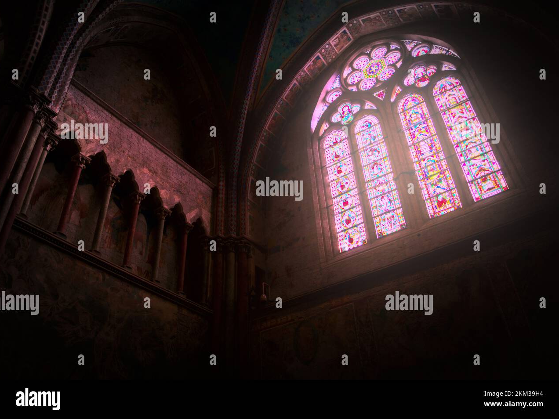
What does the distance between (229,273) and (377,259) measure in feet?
10.5

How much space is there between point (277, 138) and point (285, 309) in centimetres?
502

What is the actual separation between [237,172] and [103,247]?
4202 millimetres

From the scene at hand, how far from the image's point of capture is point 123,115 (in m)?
9.93

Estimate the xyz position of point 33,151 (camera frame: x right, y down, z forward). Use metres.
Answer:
(-3.64, -0.85, 6.81)

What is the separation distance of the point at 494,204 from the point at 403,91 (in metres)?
4.01

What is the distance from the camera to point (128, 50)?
11.4 m

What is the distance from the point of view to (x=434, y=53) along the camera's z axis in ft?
35.5

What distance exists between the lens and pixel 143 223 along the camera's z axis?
372 inches

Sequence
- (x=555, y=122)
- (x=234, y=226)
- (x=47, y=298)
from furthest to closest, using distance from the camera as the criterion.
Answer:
(x=234, y=226)
(x=555, y=122)
(x=47, y=298)

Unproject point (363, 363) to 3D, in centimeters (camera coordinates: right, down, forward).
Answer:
(144, 266, 792)

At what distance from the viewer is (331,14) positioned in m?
11.9

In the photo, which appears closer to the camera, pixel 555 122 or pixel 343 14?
pixel 555 122

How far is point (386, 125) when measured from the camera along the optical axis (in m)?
10.6

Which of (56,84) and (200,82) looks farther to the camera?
(200,82)

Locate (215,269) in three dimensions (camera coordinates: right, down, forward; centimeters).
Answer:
(-138, 130, 1002)

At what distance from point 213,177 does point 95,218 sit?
12.1 feet

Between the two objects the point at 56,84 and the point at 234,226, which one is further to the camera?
the point at 234,226

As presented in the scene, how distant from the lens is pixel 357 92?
11711 millimetres

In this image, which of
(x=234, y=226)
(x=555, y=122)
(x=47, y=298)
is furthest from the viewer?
(x=234, y=226)

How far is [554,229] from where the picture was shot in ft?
23.5

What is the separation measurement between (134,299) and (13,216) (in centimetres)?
255

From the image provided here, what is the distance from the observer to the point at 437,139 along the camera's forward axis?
9649mm
